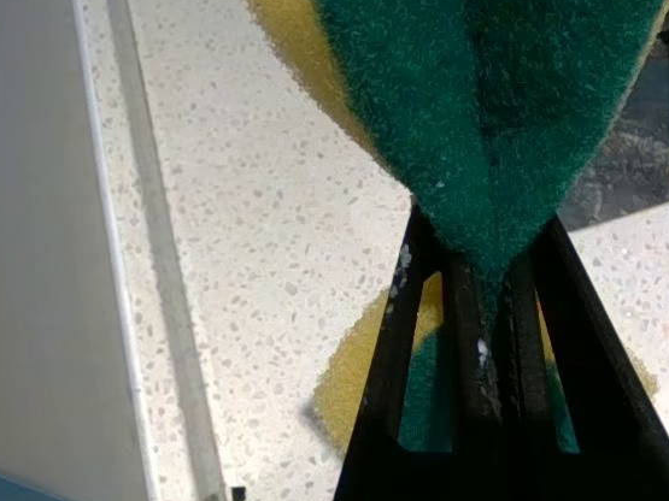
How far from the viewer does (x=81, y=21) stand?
368mm

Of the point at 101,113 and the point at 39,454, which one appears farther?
the point at 101,113

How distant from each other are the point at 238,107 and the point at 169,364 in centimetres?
15.1

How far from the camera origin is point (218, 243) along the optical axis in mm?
359

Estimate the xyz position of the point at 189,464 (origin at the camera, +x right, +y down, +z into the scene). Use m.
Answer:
(-0.049, 0.073, 0.277)

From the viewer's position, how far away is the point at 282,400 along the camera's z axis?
0.321m

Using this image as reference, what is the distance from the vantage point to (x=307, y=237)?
0.355 m

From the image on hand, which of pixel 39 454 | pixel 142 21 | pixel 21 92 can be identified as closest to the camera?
pixel 39 454

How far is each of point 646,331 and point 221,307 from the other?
7.01 inches

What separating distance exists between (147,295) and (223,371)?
0.161ft

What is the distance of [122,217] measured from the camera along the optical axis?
1.049 ft

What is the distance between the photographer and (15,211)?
0.228 metres

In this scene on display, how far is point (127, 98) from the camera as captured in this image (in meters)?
0.358

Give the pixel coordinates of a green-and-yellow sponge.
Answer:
(485, 29)

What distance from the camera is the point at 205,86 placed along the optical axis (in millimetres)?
403

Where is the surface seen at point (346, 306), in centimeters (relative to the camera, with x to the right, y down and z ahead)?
(0.6, 2.3, 33.4)

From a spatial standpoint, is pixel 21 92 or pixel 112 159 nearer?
pixel 21 92

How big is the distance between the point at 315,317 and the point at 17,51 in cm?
15.0
